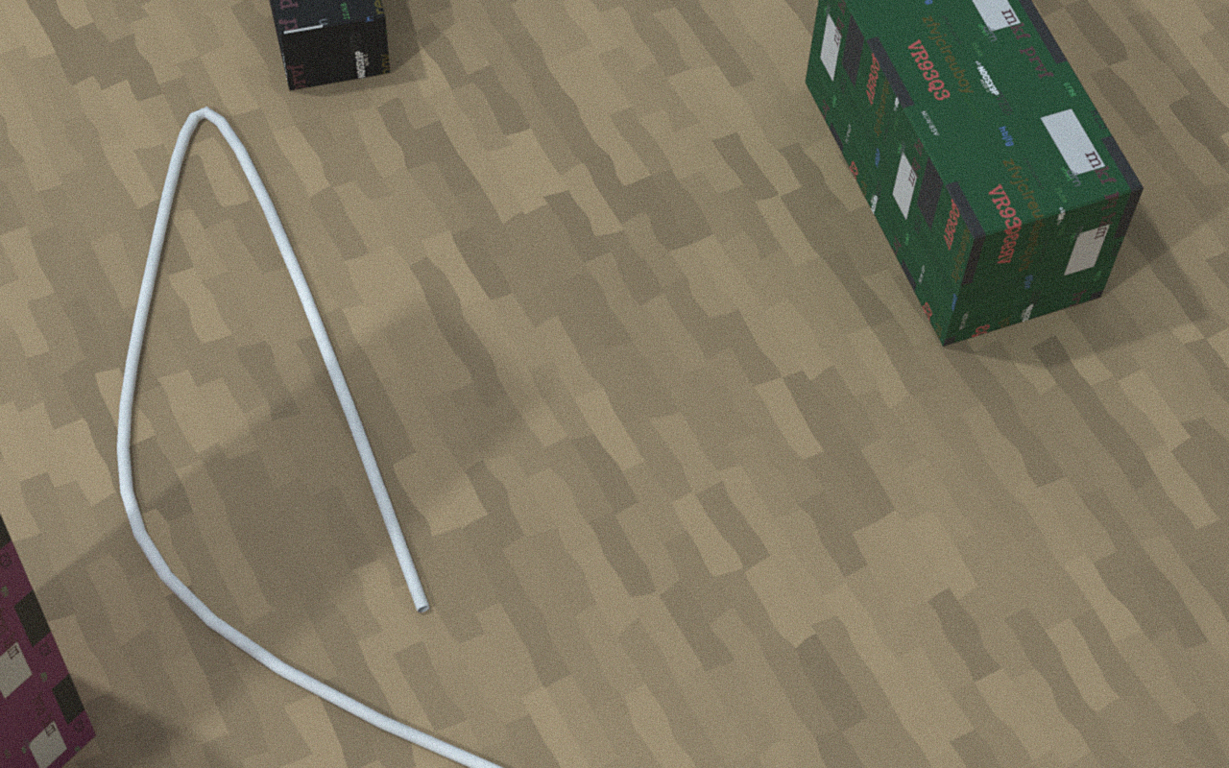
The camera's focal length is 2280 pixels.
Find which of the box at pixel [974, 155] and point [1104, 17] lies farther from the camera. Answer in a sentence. Of the pair the box at pixel [974, 155] and point [1104, 17], the one farther out is point [1104, 17].
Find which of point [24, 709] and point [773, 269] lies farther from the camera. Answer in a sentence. Of the pair point [24, 709] and point [773, 269], the one farther out is point [773, 269].
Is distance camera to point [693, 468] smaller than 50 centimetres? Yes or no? no
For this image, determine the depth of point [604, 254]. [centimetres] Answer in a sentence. Relative to the camera, point [604, 254] sits at a depth of 90.1 centimetres.
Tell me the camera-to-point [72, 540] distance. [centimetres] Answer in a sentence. The camera sees point [72, 540] at a depth of 83.0 centimetres.
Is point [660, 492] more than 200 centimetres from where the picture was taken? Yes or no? no
